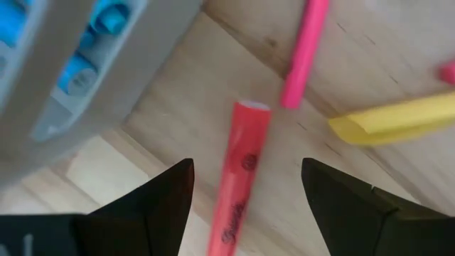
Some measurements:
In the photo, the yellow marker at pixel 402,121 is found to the right of the gripper.
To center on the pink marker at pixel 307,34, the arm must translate right.
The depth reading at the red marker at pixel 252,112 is 10.1 cm.
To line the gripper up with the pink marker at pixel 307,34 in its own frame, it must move 6.0 cm up.
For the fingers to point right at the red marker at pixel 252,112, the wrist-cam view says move up.
